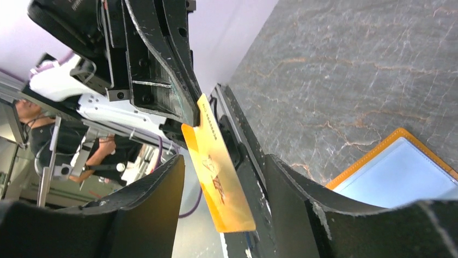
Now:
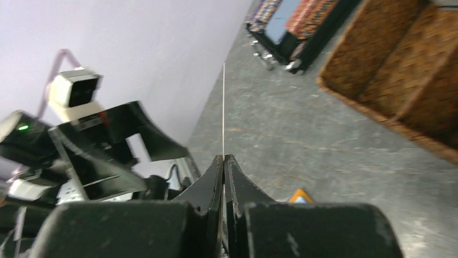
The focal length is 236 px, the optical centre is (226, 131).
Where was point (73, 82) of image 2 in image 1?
out of view
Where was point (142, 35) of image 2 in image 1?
out of view
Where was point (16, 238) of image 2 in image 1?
[51, 149]
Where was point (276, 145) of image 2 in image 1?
[361, 73]
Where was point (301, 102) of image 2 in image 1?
[420, 11]
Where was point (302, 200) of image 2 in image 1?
[405, 142]
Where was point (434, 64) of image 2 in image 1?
out of view
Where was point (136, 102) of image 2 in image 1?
out of view
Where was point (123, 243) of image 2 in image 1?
on the gripper
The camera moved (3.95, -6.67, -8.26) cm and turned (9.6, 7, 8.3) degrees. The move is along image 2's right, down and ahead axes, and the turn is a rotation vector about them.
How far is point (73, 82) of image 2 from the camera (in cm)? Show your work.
Match in image 1: out of view, so can't triangulate
Estimated depth ≈ 28.7 cm
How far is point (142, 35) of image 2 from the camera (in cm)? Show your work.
Match in image 1: out of view, so can't triangulate
Estimated depth ≈ 72.6 cm
